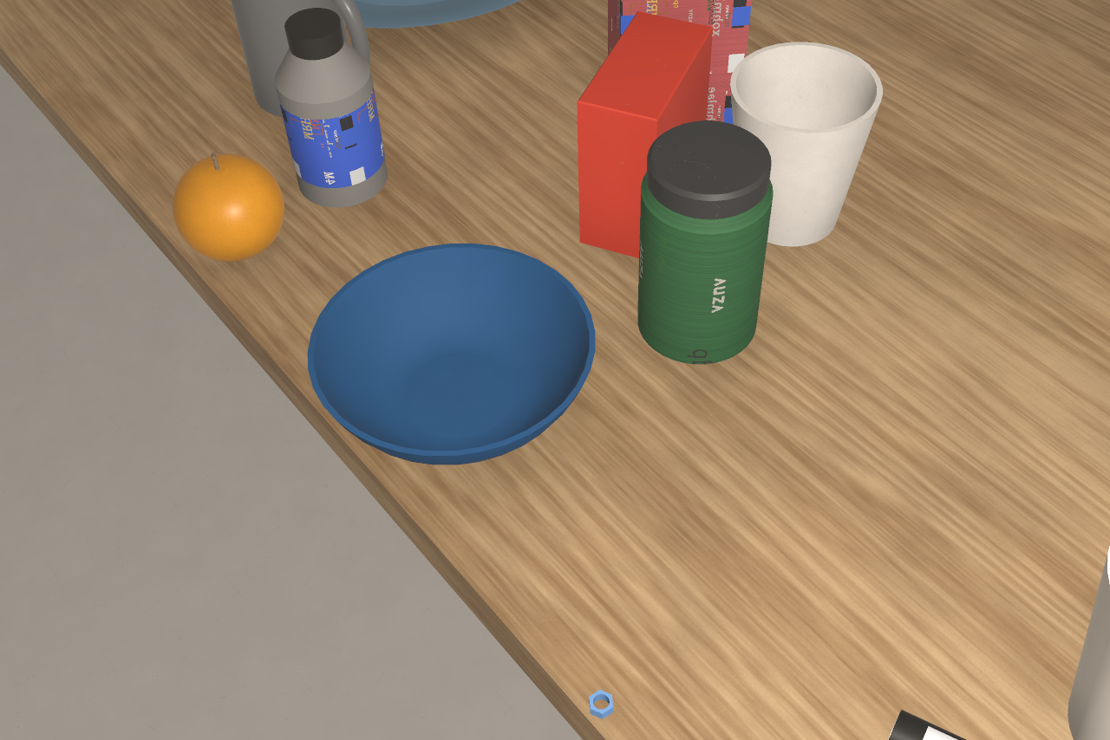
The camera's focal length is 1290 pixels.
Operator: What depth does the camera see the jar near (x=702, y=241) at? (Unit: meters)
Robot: approximately 0.598 meters
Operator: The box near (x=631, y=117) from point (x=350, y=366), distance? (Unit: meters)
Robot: approximately 0.189 meters
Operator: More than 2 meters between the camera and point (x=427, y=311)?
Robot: nope
